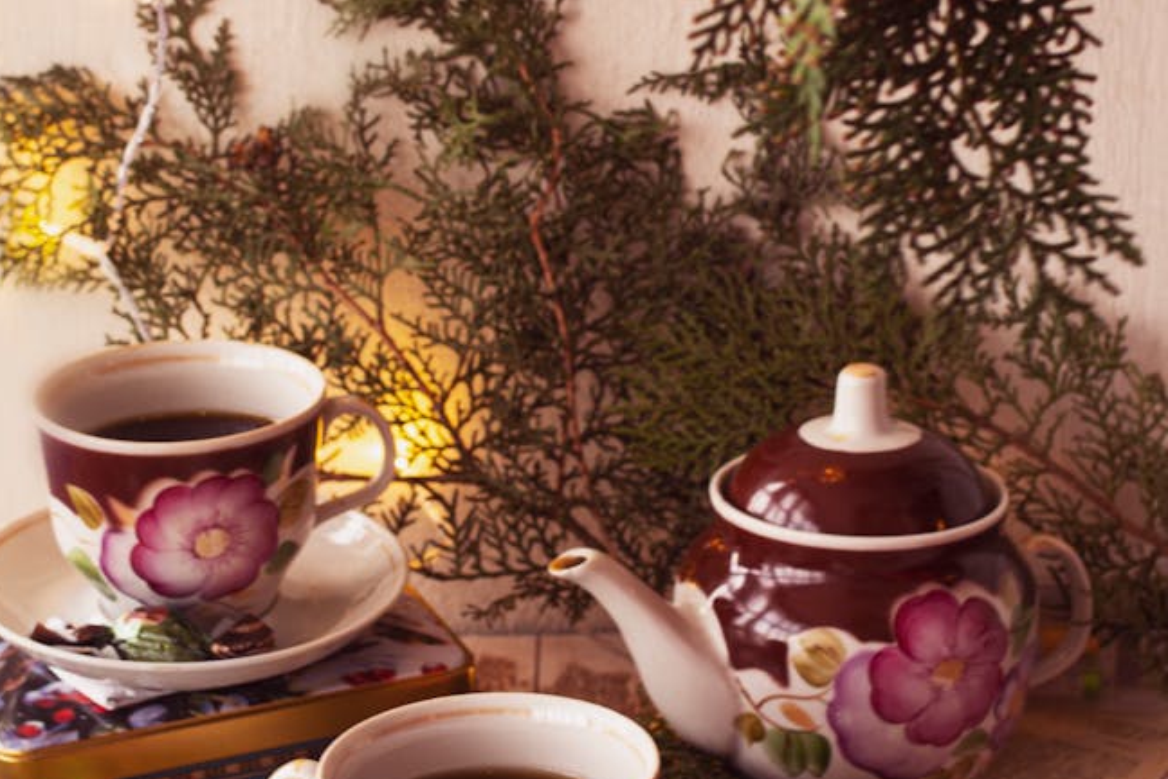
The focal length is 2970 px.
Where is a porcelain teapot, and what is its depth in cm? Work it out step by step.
Location: (848, 612)
Edge pixels: (554, 574), (1091, 601)
Size in pixels = sqrt((1091 - 554)^2 + (601 - 574)^2) = 538 px
Physical size ≈ 17.6 cm
Distance = focal length * physical size / size in pixels = 2970 * 17.6 / 538 = 97.2 cm
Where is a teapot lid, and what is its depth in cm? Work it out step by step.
Location: (858, 475)
Edge pixels: (721, 475), (1001, 489)
Size in pixels = sqrt((1001 - 721)^2 + (489 - 475)^2) = 280 px
Physical size ≈ 9.1 cm
Distance = focal length * physical size / size in pixels = 2970 * 9.1 / 280 = 96.5 cm
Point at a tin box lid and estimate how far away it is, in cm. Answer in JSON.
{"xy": [179, 725], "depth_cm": 96.9}
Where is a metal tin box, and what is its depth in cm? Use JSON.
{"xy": [157, 758], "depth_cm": 97.0}
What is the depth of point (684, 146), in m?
1.104
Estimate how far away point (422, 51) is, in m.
1.097
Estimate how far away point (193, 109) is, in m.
1.113
